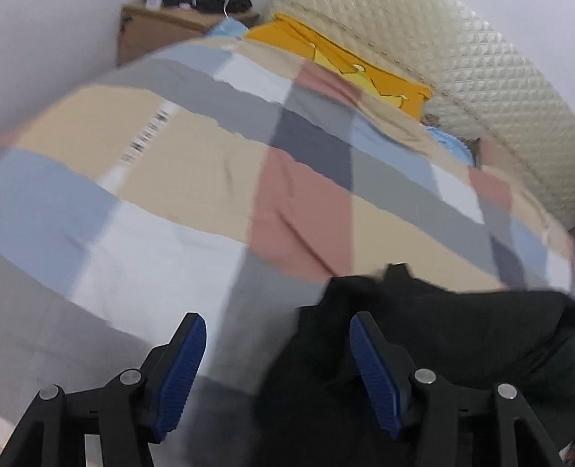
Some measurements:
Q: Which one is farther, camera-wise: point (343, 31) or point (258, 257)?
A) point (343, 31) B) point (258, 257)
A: A)
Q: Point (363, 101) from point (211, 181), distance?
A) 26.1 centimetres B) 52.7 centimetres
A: B)
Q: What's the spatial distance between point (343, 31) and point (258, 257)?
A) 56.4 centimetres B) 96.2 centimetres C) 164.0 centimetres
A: B)
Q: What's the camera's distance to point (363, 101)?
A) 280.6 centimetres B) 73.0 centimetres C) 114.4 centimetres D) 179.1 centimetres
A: B)
